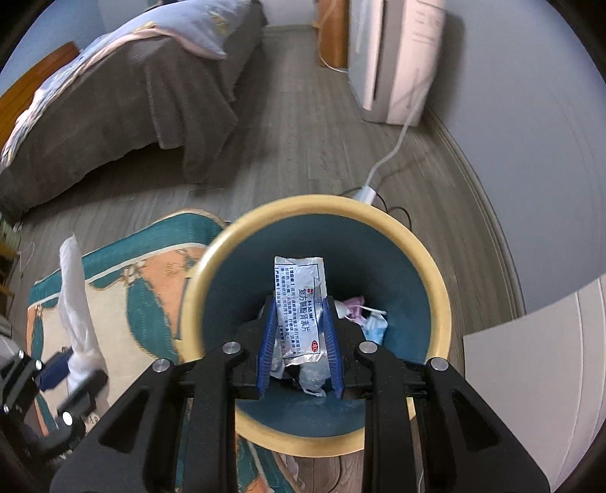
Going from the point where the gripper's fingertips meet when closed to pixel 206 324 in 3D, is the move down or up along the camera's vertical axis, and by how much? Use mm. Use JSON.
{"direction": "down", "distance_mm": 41}

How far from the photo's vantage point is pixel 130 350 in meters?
0.212

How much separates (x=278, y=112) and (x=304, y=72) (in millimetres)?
502

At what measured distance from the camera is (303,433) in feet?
0.523

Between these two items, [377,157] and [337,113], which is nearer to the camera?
[377,157]

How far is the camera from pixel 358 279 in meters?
0.334

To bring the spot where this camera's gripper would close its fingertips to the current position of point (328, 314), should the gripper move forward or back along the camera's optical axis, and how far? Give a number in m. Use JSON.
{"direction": "back", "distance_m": 0.029}

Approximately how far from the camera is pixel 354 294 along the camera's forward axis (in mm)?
376

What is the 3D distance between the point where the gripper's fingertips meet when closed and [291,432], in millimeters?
131

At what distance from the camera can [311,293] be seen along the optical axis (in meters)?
0.121

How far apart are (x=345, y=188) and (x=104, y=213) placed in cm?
85.3

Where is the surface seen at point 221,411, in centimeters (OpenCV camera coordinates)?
(-2.1, 4.4, 4.9)

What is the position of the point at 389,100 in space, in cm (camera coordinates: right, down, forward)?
(31.8, -52.4, 66.1)

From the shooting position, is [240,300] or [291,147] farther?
[291,147]

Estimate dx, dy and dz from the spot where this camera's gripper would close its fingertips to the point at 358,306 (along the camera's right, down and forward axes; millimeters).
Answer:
(91, 55, 220)

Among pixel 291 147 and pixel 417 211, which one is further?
pixel 291 147

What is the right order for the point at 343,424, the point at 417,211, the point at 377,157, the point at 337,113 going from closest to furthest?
the point at 343,424 → the point at 417,211 → the point at 377,157 → the point at 337,113

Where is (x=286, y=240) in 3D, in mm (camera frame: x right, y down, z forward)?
(-16, -9, 281)

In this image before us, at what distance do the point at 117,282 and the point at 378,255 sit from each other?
351 mm

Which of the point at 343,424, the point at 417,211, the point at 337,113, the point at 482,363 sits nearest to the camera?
the point at 343,424

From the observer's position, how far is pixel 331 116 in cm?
77.8

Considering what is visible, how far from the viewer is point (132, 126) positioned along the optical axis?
1.557ft

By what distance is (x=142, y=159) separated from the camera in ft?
2.453

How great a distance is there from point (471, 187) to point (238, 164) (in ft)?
2.366

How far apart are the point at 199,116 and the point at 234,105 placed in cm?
43.1

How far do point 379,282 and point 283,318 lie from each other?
0.216m

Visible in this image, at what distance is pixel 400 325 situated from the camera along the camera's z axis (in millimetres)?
263
